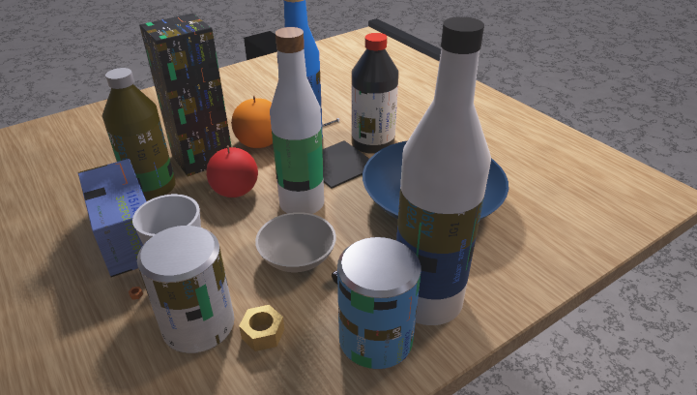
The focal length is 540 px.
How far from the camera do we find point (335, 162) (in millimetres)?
788

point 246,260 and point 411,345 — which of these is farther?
point 246,260

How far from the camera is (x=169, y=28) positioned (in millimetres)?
673

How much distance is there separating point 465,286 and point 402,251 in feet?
0.331

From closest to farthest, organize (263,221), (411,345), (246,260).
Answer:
(411,345), (246,260), (263,221)

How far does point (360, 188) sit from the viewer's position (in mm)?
744

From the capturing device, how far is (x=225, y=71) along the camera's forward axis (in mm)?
1039

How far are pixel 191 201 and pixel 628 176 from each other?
0.590 meters

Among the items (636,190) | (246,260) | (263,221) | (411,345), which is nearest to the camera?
(411,345)

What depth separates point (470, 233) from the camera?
1.617 ft

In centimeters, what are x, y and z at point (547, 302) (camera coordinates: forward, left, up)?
(58.3, -21.4, -11.3)

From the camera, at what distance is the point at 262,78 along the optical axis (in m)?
1.012

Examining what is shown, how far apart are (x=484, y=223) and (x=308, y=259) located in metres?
0.229

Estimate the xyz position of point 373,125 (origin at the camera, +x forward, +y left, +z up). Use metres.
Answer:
(0.781, -0.036, 0.104)

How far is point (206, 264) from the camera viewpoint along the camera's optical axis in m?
0.477

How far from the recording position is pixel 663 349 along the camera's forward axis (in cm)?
157.7

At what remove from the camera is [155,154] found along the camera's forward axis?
2.277ft

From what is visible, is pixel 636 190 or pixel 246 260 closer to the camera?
pixel 246 260

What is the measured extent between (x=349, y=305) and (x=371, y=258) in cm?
4.6

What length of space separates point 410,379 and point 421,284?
0.296 ft

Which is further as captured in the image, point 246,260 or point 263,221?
point 263,221

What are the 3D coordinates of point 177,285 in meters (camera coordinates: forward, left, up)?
(0.467, 0.149, -0.076)

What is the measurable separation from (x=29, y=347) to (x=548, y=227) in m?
0.601
